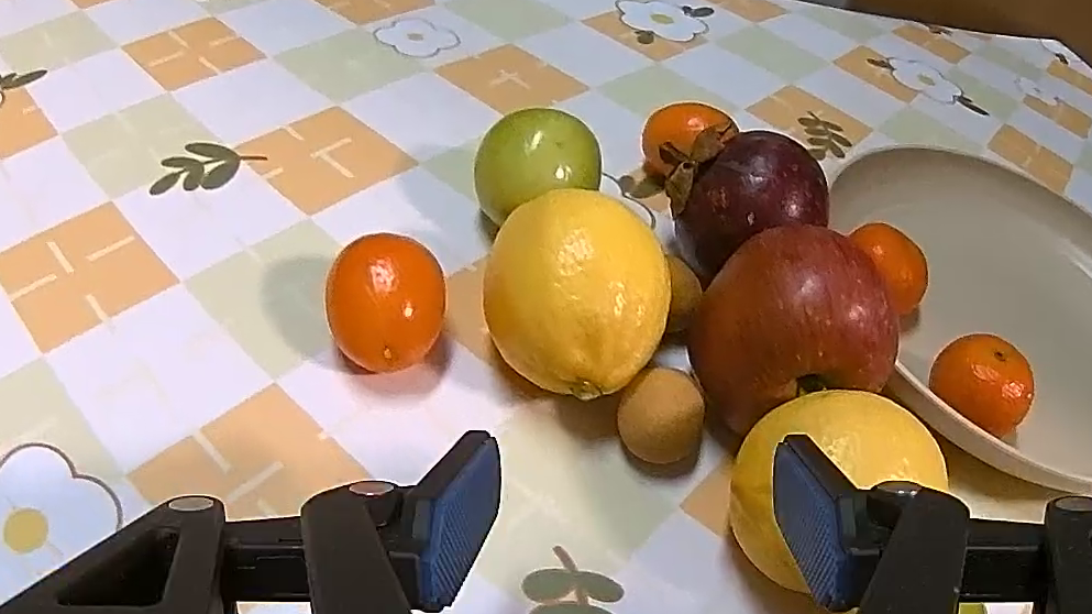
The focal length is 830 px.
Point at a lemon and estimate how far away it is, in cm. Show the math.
Location: (578, 289)
Edge pixels: (553, 390), (599, 193)
Span in pixels = √((599 − 553)² + (390 − 193)²) = 202 px
Real span ≈ 5.9 cm
Depth = focal length × real span / span in pixels = 830 × 5.9 / 202 = 24.2 cm
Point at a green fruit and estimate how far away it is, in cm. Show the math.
Location: (536, 151)
Edge pixels: (476, 179), (593, 135)
Span in pixels = √((593 − 476)² + (179 − 135)²) = 125 px
Real span ≈ 4.5 cm
Depth = focal length × real span / span in pixels = 830 × 4.5 / 125 = 29.9 cm
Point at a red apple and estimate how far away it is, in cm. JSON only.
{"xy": [798, 314], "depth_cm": 22.5}
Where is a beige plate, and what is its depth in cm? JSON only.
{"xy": [1024, 264], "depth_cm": 36.6}
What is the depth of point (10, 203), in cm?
24.8
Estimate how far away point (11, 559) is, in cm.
16.0
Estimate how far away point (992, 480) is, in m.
0.27
